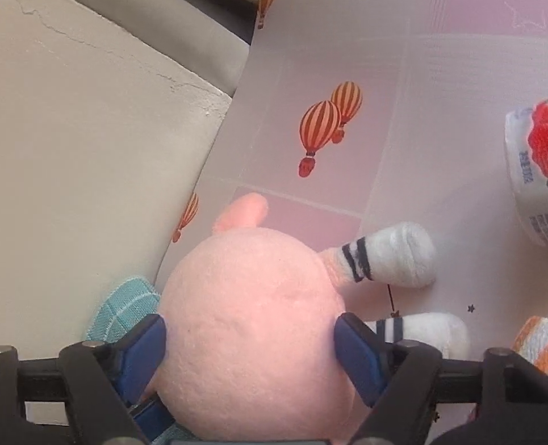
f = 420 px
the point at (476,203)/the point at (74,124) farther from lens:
The point at (74,124)
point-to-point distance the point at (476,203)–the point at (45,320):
269 millimetres
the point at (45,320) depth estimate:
252 millimetres
